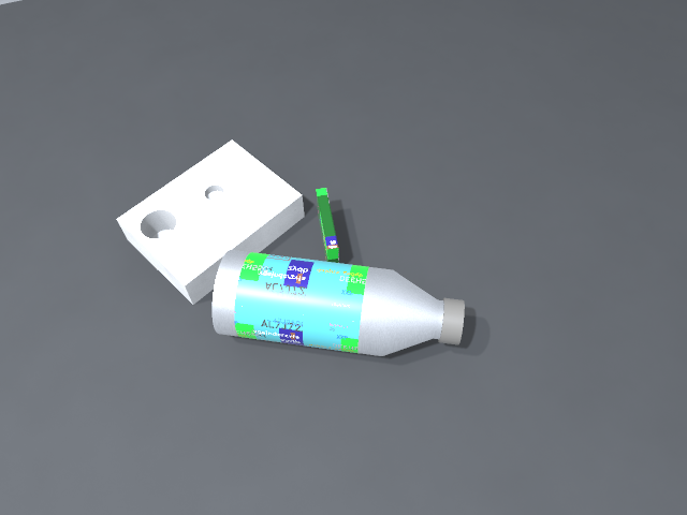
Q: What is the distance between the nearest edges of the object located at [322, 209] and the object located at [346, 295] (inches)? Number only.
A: 0.5
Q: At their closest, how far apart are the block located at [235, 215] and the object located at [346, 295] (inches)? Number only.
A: 0.3
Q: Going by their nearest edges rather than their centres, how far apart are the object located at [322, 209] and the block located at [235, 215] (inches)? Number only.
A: 0.4
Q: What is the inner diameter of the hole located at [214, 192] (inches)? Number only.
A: 0.6
